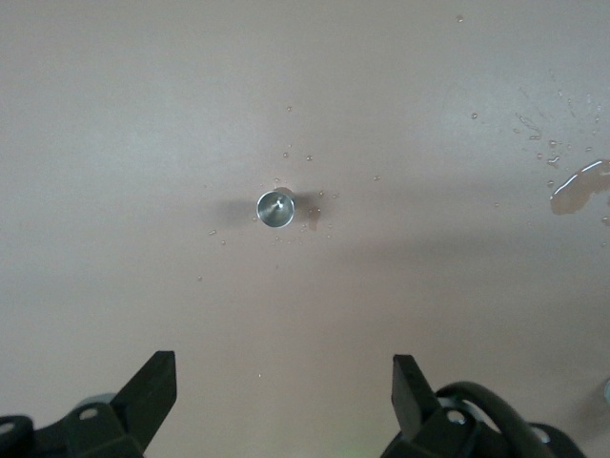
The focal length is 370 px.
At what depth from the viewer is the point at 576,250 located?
610 millimetres

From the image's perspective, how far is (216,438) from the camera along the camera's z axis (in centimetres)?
67.0

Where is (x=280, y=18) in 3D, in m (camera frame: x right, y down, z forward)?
(-0.040, -0.317, 0.542)

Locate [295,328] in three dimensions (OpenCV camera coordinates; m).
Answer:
(-0.020, 0.163, 0.632)

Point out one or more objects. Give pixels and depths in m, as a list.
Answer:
- jigger (274, 209): 0.494 m
- puddle (577, 186): 0.590 m

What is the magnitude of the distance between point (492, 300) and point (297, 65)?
497mm

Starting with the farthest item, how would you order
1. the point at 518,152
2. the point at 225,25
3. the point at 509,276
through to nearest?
the point at 509,276
the point at 518,152
the point at 225,25

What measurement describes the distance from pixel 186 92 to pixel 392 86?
31.4 centimetres

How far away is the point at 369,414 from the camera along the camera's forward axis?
662mm

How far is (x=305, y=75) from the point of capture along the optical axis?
557mm

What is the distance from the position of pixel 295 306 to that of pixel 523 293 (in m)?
0.387

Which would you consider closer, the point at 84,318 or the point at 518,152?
the point at 518,152

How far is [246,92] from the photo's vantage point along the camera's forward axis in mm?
561

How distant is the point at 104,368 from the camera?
2.113 ft

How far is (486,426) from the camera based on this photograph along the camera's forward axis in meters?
0.111

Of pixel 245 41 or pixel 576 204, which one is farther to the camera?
pixel 576 204

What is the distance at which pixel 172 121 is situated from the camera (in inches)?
22.38

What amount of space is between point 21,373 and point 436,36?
88.6 centimetres
